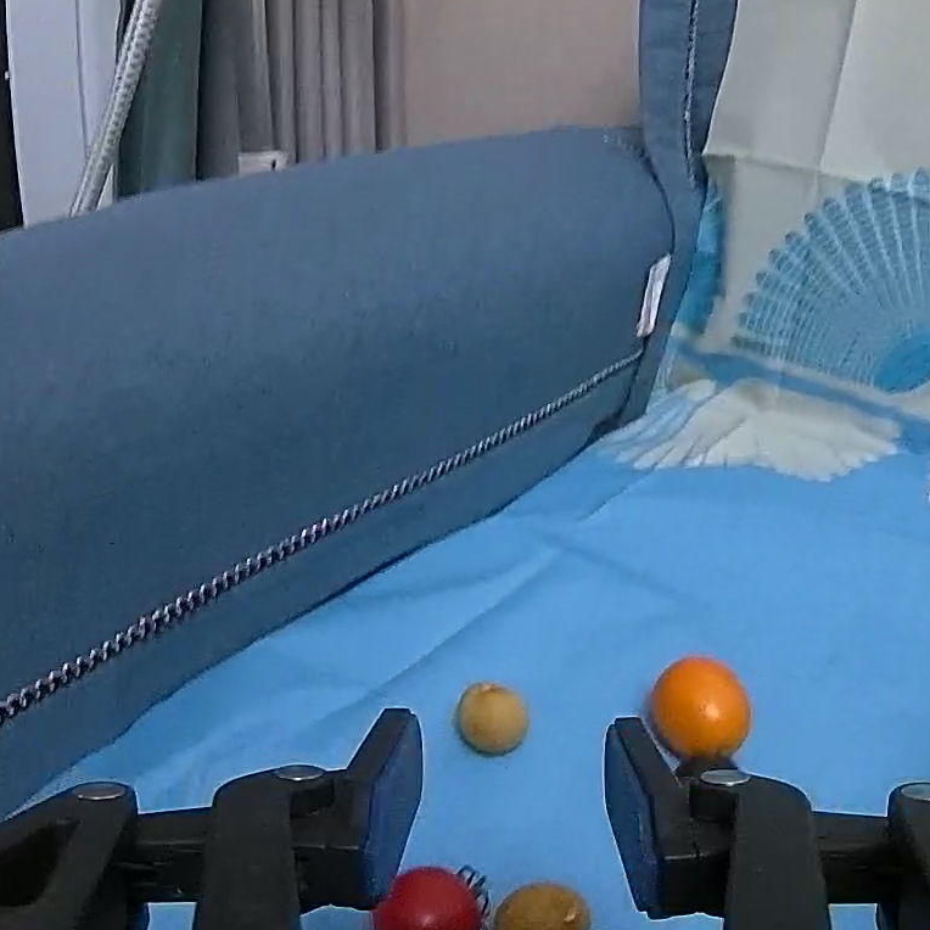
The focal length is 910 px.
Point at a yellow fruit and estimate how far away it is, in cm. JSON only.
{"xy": [539, 917], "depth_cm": 24.8}
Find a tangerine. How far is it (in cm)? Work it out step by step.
Location: (702, 713)
Edges: (649, 709), (750, 709)
Size in pixels = 750 - 649 = 101 px
Actual size ≈ 3.8 cm
Depth = focal length · actual size / size in pixels = 910 · 3.8 / 101 = 34.2 cm
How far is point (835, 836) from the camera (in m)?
0.09
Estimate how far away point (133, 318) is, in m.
0.31
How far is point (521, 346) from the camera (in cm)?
47.9
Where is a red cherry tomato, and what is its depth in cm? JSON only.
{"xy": [425, 922], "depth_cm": 24.4}
